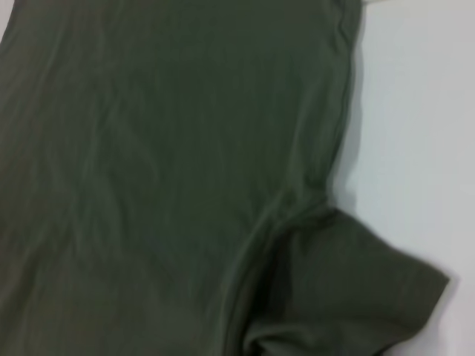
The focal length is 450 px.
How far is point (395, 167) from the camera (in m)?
0.281
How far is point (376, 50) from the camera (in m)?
0.326
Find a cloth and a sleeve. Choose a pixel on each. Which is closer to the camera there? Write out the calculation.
Cloth: at (172, 129), depth: about 39.6 cm
Sleeve: at (340, 293), depth: about 26.7 cm
Comparison: 26.7 < 39.6
Closer: sleeve
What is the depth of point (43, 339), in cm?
36.3
